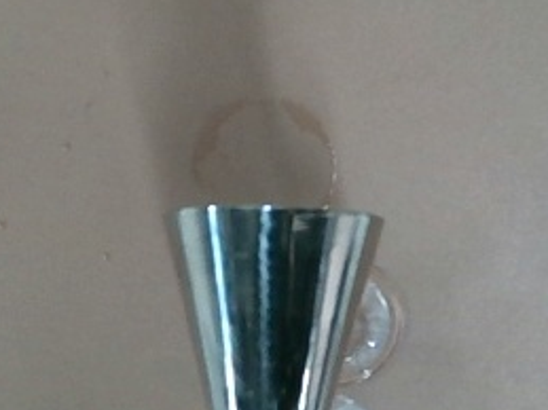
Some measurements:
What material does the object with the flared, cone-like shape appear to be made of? It appears to be made of polished metal.
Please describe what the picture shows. A shiny, tapered metallic object stands out against a greyish-brown surface marked with a faint ring-shaped stain, with a clear, shiny round item partly hidden behind it.
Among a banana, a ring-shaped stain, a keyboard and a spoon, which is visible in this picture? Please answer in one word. Stain
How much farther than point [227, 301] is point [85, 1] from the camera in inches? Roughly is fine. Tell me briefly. About 8in.
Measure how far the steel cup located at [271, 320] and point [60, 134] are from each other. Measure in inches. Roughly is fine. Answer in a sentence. I'd say 10in.
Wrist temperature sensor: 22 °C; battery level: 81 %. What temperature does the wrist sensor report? 22 °C
